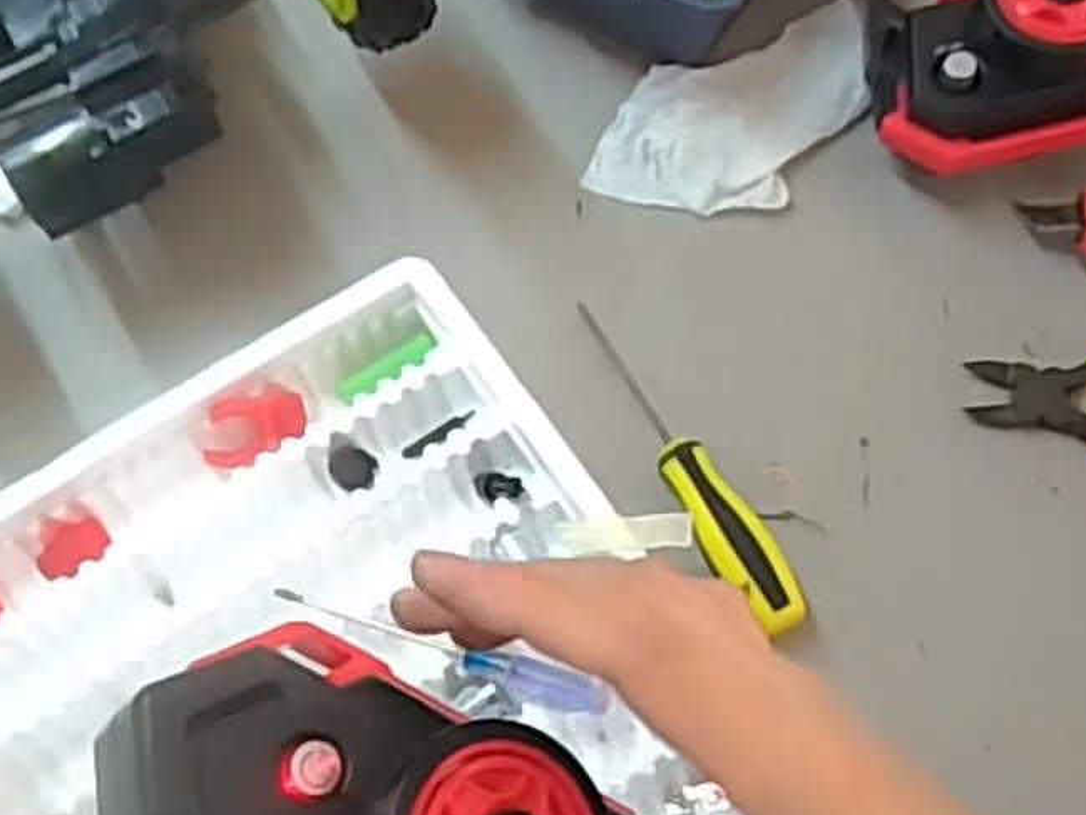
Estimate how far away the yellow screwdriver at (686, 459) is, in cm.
47.3
